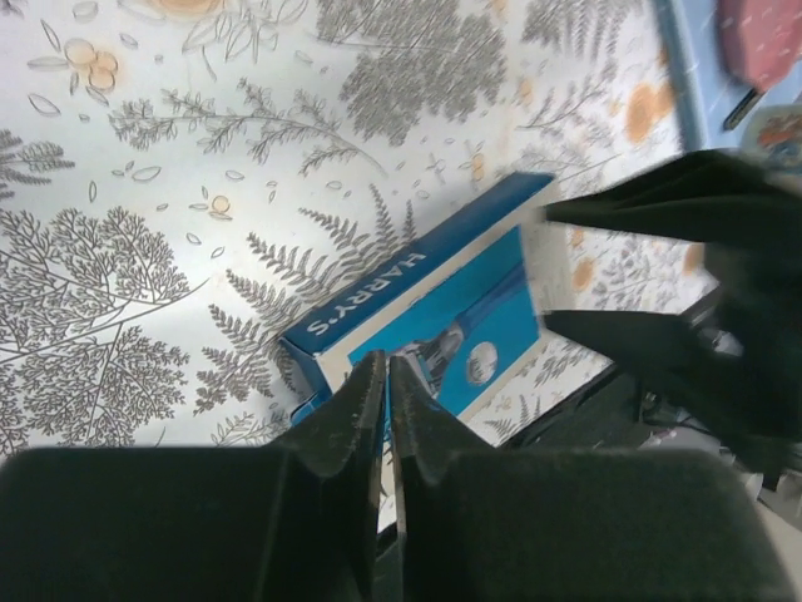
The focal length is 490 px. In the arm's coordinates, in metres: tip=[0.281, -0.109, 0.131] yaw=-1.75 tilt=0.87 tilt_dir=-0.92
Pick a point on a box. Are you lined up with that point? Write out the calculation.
Box: pixel (455, 304)
Spot straight below the gripper: (241, 293)
Offset right in the picture ≈ 0.109 m
Offset up in the picture ≈ -0.016 m
Picture right, in the arm's axes = (cos(yaw), sin(yaw)) = (cos(-1.75), sin(-1.75)) = (-0.178, -0.984)
Picture up, in the arm's axes = (-sin(yaw), cos(yaw)) = (0.984, -0.178)
Move = offset right * picture right + offset up * picture up = 0.109 * (-0.178, -0.984) + (-0.016) * (0.984, -0.178) = (-0.035, -0.104) m
Goal = tip + move = (0.281, -0.109) + (-0.035, -0.104) = (0.246, -0.213) m
Length of the move = sqrt((-0.035)^2 + (-0.104)^2) = 0.110 m
Lined up (within 0.02 m)? 0.110 >= 0.02, so no
